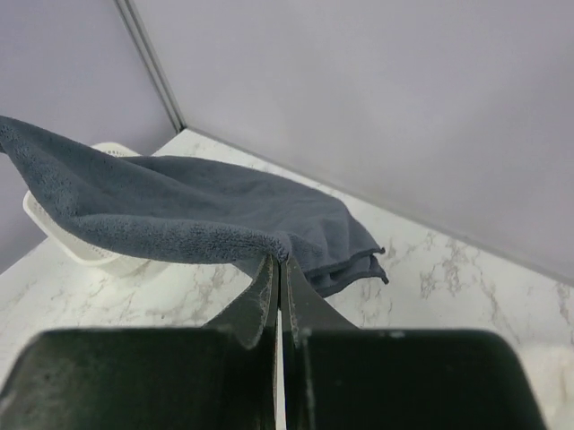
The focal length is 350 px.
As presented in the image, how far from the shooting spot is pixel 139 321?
2.019ft

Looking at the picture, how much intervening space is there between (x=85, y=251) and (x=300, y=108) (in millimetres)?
499

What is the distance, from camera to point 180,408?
3.0cm

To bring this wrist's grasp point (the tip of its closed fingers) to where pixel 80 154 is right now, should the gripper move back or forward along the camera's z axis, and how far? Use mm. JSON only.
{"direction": "forward", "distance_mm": 62}

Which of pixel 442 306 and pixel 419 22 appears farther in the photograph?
pixel 442 306

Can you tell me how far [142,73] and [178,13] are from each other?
9.34 inches

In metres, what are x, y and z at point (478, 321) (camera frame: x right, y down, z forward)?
(0.294, 0.160, 0.529)

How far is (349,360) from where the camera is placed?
33mm

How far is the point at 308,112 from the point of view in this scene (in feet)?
2.176

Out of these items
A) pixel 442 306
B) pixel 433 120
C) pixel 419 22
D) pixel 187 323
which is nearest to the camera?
pixel 419 22

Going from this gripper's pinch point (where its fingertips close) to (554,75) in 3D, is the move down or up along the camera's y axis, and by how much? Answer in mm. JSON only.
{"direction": "up", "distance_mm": 178}

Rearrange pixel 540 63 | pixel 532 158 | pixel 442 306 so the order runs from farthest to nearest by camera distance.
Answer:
1. pixel 442 306
2. pixel 532 158
3. pixel 540 63

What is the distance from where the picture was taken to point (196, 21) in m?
0.677

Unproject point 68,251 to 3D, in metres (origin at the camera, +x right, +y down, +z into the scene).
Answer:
(-0.390, 0.064, 0.624)

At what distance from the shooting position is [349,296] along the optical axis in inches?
23.10

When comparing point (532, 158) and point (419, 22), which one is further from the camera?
point (532, 158)

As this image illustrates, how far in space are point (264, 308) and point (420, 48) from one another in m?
0.478

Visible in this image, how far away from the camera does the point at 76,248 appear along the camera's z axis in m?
0.666

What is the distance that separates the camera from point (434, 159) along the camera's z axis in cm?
56.4

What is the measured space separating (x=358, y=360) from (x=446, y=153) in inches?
22.66

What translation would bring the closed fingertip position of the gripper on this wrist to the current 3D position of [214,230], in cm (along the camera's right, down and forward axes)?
(-3.0, -1.4, 0.8)

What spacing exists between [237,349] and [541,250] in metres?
0.666

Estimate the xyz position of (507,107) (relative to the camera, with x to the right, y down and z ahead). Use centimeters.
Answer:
(28.3, -13.9, 44.2)

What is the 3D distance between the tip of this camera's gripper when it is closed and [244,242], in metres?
0.018

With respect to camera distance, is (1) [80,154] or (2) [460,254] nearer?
(1) [80,154]

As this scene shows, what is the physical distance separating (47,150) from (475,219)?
609 mm

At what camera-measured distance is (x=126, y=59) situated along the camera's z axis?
2.718 feet
